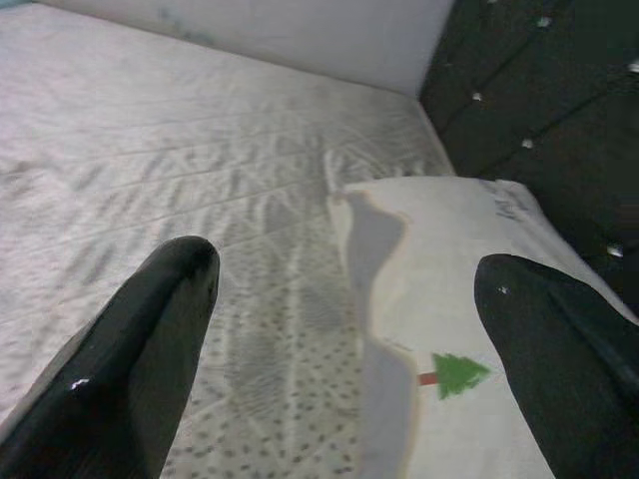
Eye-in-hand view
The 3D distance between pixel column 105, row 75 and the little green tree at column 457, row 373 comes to 96.7 centimetres.
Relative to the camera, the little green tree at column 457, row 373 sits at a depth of 34.7 centimetres.
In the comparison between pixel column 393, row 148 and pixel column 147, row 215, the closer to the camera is pixel column 147, row 215.
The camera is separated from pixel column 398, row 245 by 48.5 centimetres.
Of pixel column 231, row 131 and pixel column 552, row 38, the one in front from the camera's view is pixel column 552, row 38.
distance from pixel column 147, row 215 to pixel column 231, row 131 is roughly 32.9 centimetres
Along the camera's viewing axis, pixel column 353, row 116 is 107.3 centimetres out.
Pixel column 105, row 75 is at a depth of 91.6 centimetres.
